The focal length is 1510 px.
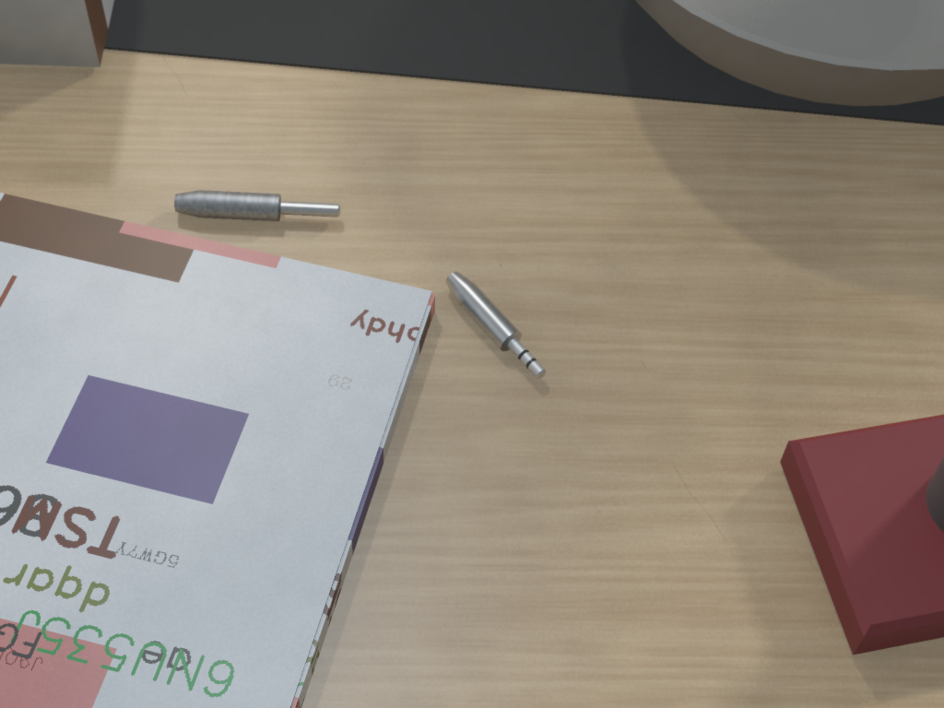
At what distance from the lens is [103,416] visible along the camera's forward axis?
39.9cm

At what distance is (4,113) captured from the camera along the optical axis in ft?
1.543

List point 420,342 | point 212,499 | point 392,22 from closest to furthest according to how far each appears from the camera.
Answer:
point 212,499 → point 420,342 → point 392,22

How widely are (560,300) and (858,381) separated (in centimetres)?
8.8

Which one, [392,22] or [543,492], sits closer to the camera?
[543,492]

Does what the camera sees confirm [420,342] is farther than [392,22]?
No

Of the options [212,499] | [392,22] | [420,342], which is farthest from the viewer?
[392,22]

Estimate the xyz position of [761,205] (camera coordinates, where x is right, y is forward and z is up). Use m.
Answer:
(0.089, 0.460, 0.045)

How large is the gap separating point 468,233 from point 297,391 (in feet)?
0.259

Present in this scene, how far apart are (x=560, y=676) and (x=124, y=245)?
0.572 ft

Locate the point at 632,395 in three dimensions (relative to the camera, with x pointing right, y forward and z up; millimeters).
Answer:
(45, 420, -12)

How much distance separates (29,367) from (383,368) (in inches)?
3.75

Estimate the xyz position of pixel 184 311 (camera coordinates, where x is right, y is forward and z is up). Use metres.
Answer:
(-0.080, 0.419, 0.012)

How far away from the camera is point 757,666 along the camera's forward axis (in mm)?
376

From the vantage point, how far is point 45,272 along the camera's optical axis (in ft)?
1.394

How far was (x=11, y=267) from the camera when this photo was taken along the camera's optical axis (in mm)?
425

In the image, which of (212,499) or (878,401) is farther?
(878,401)

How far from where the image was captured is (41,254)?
0.428 metres

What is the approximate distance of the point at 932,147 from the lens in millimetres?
477

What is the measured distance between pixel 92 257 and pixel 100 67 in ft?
0.279

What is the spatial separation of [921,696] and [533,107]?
0.216 metres

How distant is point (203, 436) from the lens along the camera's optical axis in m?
0.397

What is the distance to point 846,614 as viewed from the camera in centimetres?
37.6
